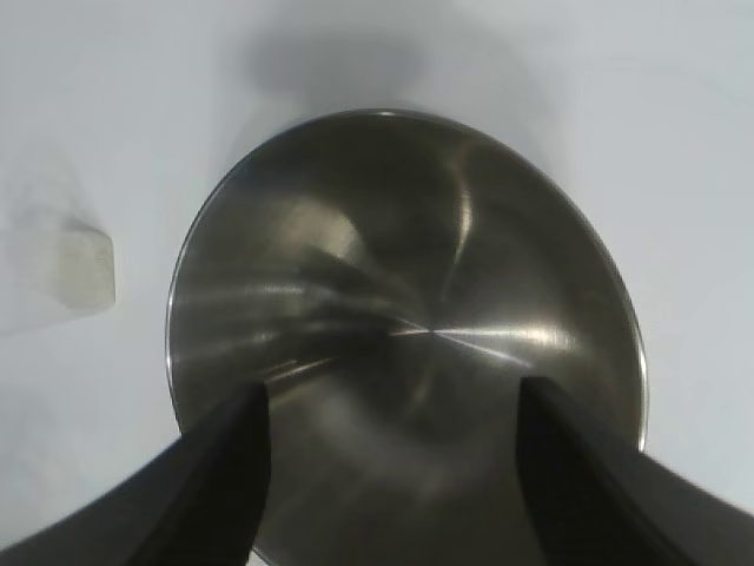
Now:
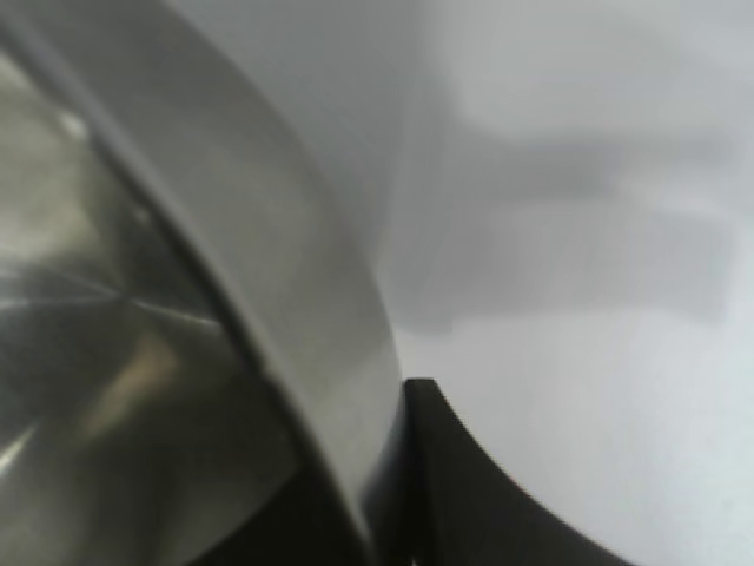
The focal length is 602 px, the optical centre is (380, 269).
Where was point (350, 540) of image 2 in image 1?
on the gripper
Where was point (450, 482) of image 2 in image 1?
on the gripper
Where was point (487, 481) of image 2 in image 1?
on the gripper
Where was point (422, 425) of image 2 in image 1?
on the gripper
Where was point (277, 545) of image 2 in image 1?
on the gripper
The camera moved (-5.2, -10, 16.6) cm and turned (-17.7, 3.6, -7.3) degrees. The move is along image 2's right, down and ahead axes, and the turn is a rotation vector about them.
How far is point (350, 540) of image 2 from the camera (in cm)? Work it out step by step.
Match in image 1: it moves with the camera, so can't triangulate
Estimated depth: about 6.7 cm
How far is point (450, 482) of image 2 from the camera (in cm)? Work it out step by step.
Match in image 1: it moves with the camera, so can't triangulate
Estimated depth: about 8.1 cm
